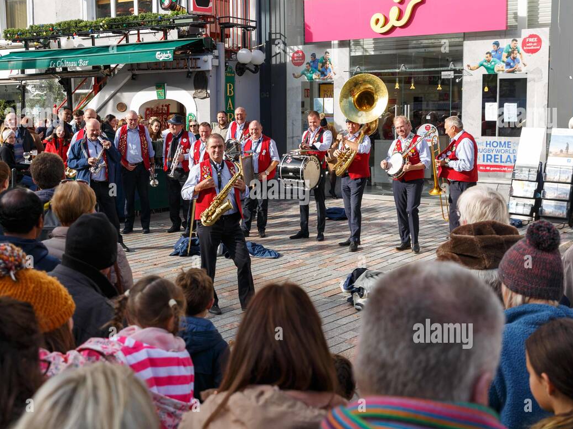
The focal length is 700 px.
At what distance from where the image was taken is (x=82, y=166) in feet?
33.2

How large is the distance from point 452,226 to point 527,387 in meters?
6.75

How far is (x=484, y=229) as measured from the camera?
13.6 ft

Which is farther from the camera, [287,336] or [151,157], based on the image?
[151,157]

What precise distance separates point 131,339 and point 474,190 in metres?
2.62

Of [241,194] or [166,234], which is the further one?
[166,234]

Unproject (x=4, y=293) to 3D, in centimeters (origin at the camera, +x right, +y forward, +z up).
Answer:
(-118, 292, -33)

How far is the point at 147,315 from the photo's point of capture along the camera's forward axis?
316 centimetres

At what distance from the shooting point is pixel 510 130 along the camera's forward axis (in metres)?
13.6

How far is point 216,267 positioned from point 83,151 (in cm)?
273

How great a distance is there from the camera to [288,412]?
2085 mm

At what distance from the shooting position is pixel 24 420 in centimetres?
164

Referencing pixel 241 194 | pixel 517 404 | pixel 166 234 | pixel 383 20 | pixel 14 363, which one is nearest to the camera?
pixel 14 363

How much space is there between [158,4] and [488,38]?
7965 millimetres

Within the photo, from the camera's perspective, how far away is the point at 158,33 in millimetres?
16450

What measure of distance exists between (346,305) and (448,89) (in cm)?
801

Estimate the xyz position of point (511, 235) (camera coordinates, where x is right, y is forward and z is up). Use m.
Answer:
(1.30, 4.08, -0.12)

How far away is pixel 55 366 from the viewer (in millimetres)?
2514

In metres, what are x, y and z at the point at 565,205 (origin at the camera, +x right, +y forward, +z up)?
(4.63, 11.71, 0.15)

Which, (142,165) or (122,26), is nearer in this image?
(142,165)

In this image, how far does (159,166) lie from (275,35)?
4.97m

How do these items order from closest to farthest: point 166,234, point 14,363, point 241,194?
1. point 14,363
2. point 241,194
3. point 166,234

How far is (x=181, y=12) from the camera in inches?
619
